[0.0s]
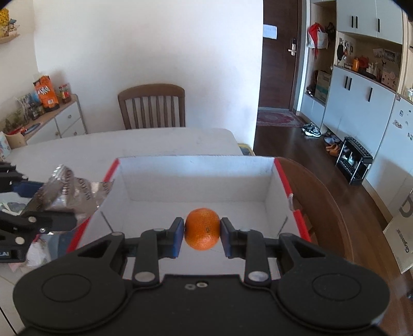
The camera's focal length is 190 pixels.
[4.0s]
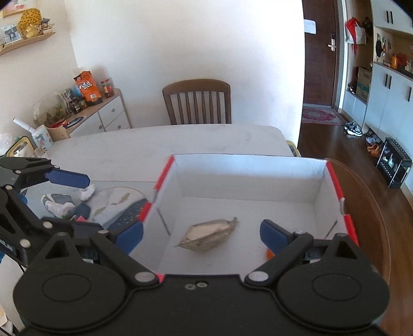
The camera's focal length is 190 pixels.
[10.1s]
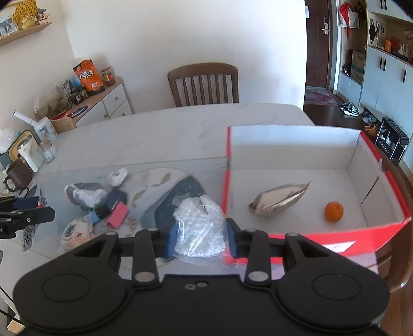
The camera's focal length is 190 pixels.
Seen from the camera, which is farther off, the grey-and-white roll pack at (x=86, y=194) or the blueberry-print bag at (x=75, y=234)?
grey-and-white roll pack
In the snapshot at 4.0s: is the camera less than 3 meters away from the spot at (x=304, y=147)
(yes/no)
Yes.
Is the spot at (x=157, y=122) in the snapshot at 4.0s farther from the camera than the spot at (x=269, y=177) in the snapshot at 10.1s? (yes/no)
Yes.
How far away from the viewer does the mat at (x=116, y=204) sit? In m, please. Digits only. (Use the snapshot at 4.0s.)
0.415
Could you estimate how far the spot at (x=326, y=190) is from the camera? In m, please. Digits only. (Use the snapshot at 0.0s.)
0.344
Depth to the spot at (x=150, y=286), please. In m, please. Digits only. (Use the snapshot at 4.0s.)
0.050
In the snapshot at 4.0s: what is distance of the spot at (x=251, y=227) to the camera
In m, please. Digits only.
0.327
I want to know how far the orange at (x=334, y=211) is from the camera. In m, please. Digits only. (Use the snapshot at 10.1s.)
0.266
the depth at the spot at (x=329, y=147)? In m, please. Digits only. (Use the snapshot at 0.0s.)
1.883
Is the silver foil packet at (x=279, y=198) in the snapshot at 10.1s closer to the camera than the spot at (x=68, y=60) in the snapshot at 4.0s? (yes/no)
Yes.
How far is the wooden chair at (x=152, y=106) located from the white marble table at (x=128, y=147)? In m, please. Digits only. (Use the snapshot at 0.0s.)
0.733
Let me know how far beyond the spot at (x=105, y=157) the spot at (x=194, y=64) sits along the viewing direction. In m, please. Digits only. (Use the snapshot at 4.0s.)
0.486
